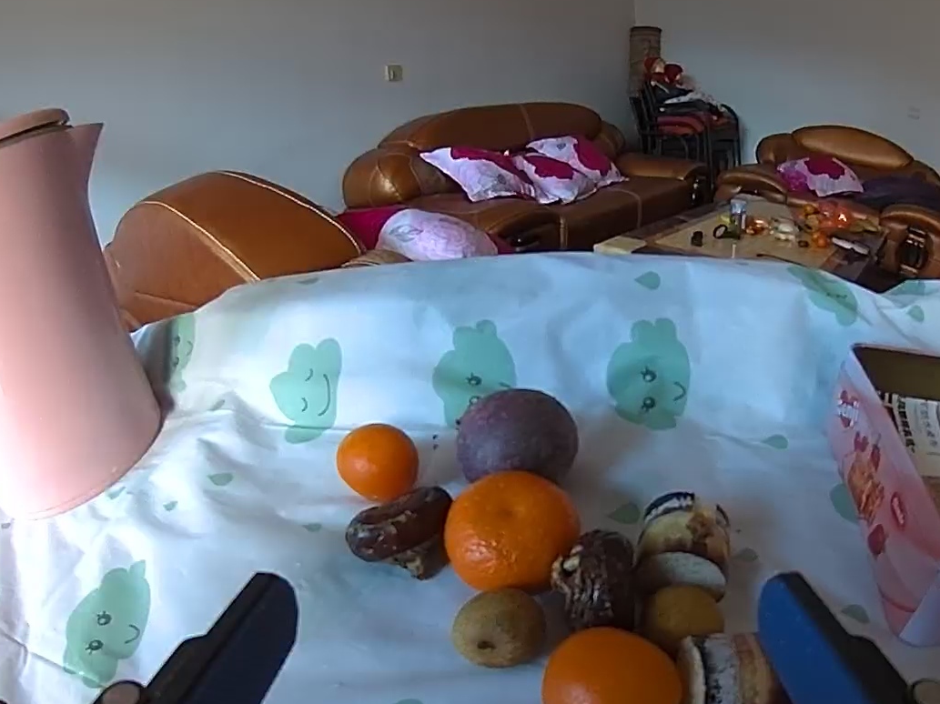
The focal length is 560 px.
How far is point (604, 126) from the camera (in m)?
3.41
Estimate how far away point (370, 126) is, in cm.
240.7
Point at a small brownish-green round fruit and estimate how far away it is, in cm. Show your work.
Position in the image: (498, 628)
Endpoints: (452, 628), (545, 628)
Apparent size = 545 − 452 = 93 px
Actual size ≈ 2.9 cm
Distance = focal length × actual size ÷ apparent size = 560 × 2.9 ÷ 93 = 17.5 cm
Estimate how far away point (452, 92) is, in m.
2.70
